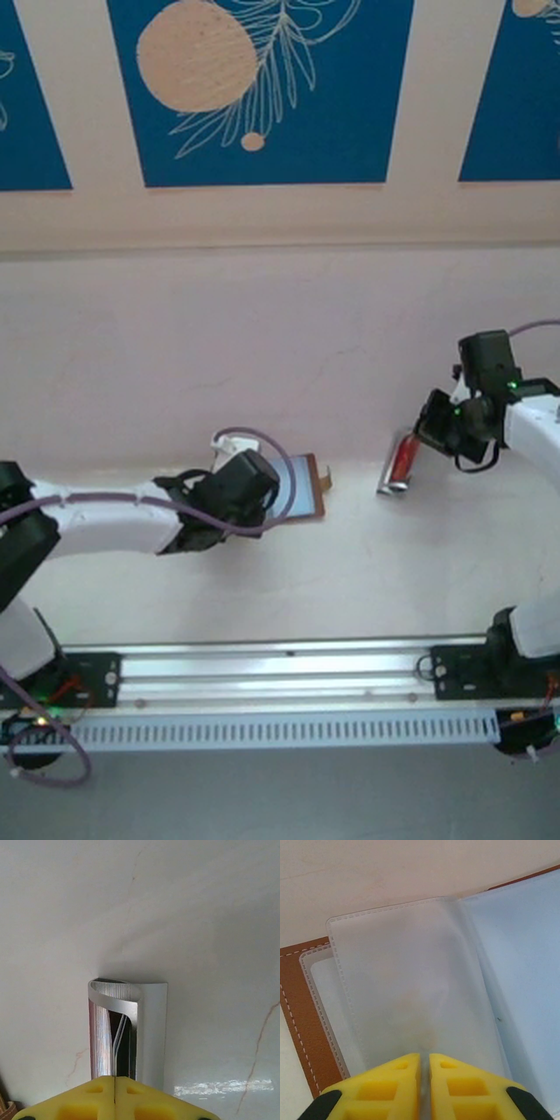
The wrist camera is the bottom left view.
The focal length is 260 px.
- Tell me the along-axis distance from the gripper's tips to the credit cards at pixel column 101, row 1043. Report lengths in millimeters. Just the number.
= 49
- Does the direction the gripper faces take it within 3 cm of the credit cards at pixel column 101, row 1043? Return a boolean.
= true
